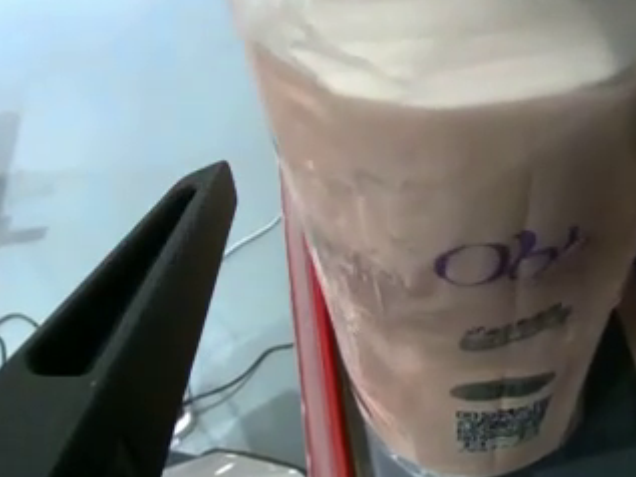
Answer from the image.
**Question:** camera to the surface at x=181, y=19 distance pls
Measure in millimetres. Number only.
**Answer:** 1877

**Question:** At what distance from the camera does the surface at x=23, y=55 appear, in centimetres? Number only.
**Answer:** 197.0

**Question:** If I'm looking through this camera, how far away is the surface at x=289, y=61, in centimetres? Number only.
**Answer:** 8.7

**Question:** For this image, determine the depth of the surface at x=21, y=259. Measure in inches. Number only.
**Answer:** 62.5

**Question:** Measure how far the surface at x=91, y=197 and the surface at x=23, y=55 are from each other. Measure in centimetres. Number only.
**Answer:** 61.5

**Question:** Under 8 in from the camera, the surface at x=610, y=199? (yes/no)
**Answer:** Yes.

